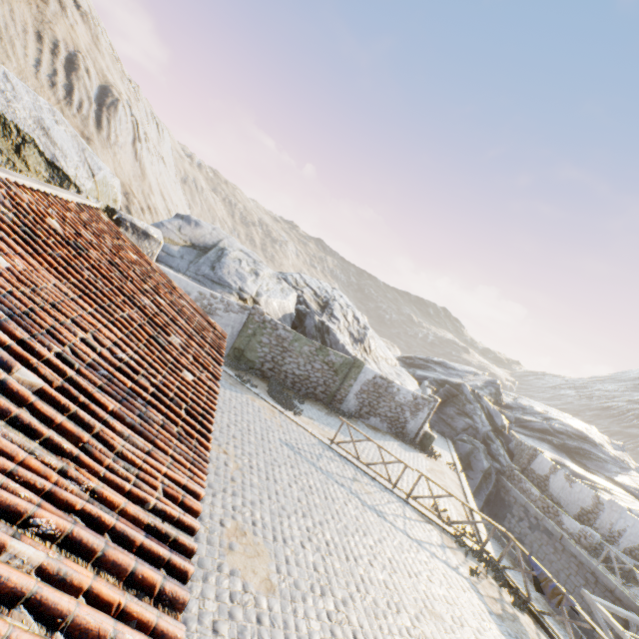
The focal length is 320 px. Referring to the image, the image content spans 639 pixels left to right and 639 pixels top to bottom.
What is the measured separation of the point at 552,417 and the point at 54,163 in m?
44.2

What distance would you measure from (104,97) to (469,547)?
153ft

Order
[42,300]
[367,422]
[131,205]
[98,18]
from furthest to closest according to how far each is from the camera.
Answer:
[98,18]
[131,205]
[367,422]
[42,300]

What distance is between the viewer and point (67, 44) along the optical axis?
31.8 m

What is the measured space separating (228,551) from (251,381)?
8765mm

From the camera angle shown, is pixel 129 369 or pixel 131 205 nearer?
pixel 129 369

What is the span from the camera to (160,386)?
373 centimetres

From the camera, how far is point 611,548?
54.1 feet

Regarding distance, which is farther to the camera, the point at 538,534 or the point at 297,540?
the point at 538,534

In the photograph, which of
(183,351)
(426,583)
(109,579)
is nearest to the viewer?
(109,579)

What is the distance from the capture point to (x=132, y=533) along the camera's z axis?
2.06 metres

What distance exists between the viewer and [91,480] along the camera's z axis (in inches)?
85.4

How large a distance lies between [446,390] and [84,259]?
2953 centimetres

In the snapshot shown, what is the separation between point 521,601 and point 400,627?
5575mm

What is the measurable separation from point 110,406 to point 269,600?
5.30m

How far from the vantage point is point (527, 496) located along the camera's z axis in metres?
22.0

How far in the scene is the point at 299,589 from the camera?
6.29 m

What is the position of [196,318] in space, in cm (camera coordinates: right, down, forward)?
(-280, -3, 726)

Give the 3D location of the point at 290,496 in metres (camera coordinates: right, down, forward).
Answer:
(-0.81, 4.90, 8.83)

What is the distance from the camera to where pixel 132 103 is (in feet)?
130

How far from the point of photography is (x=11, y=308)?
2723 millimetres

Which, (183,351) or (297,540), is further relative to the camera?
(297,540)

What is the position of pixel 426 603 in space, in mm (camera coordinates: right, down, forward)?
(2602, 6887, 7746)
